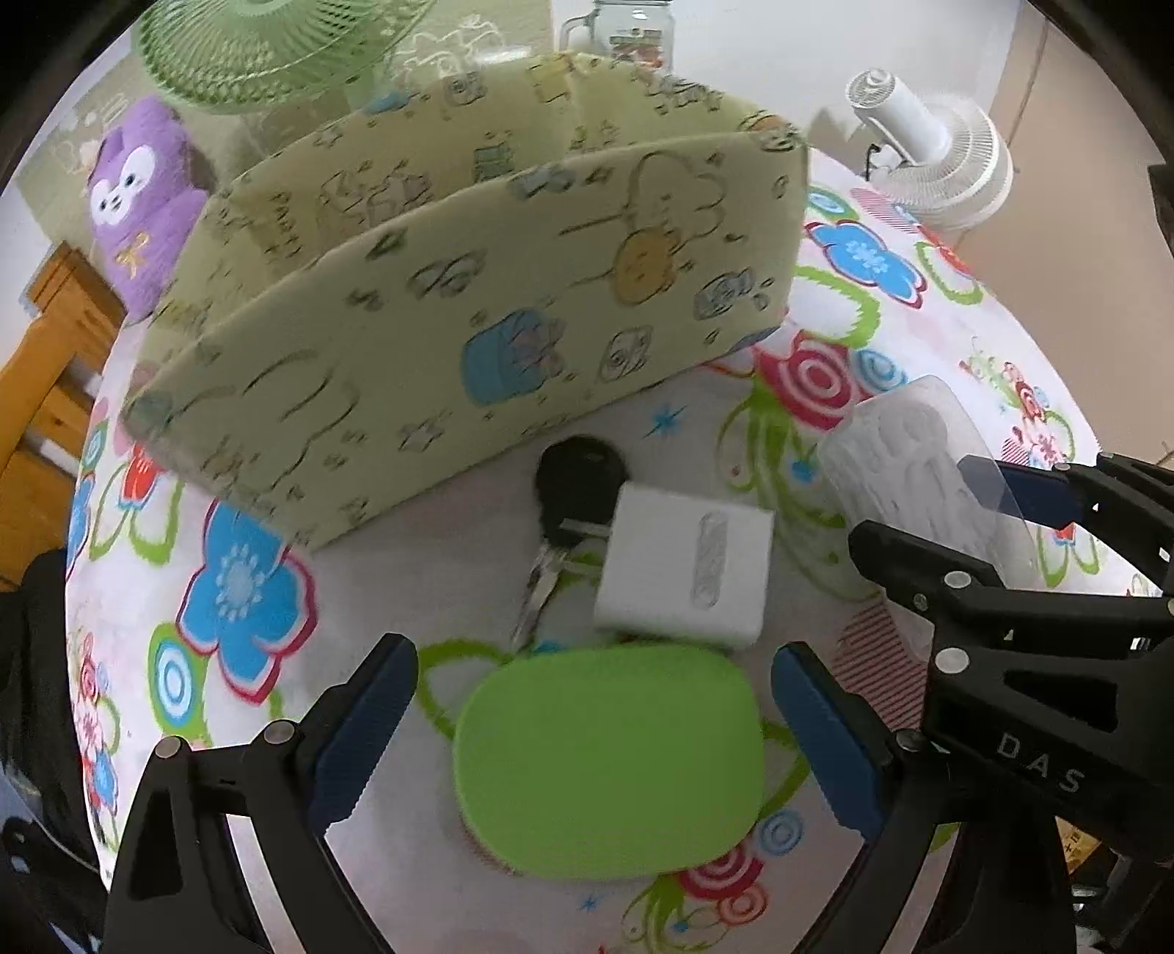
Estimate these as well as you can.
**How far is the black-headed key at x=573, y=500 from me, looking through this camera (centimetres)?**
around 14.7 centimetres

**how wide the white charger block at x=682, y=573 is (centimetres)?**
around 4.6 centimetres

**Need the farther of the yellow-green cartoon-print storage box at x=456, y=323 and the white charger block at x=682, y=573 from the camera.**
the white charger block

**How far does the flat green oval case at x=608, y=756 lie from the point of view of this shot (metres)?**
around 0.114 metres

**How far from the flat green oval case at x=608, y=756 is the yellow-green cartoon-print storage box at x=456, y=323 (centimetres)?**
around 12.0 centimetres

